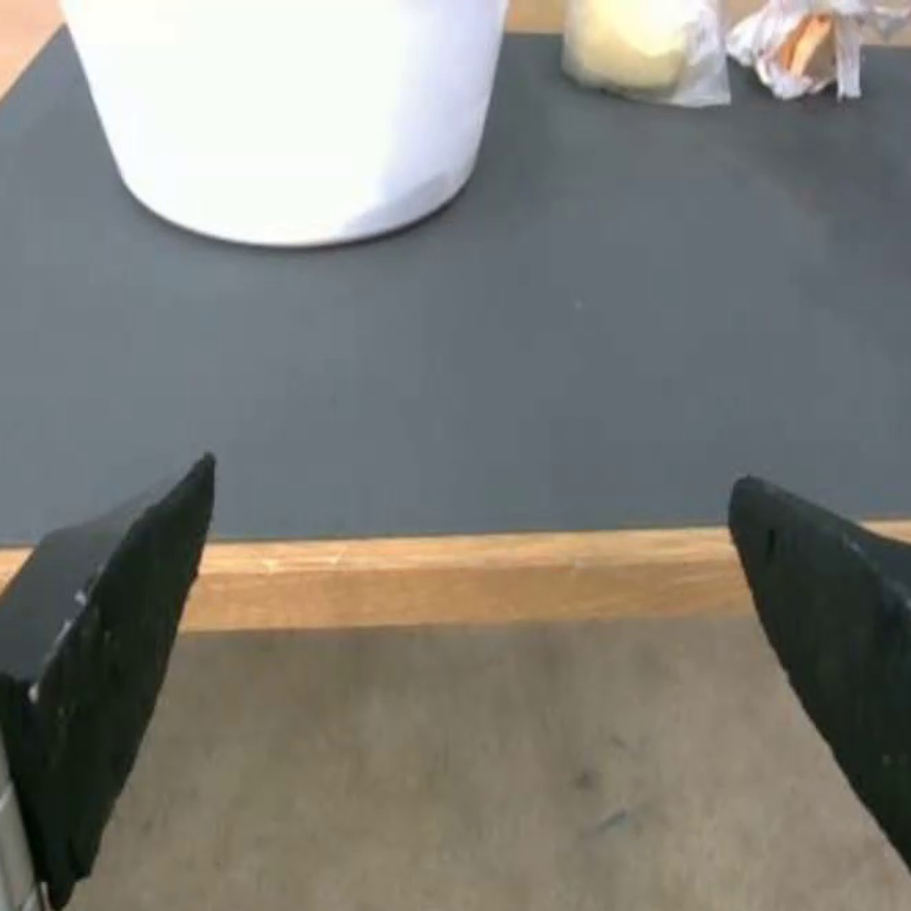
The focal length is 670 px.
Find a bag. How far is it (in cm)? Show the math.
Pixel: (641, 50)
Opposite edges: (563, 53), (724, 53)
Apparent size = 724 - 563 = 161 px
Physical size ≈ 9.8 cm
Distance = focal length · physical size / apparent size = 670 · 9.8 / 161 = 40.8 cm
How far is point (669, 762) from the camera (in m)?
1.102
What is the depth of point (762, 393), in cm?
26.1
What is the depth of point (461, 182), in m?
0.338
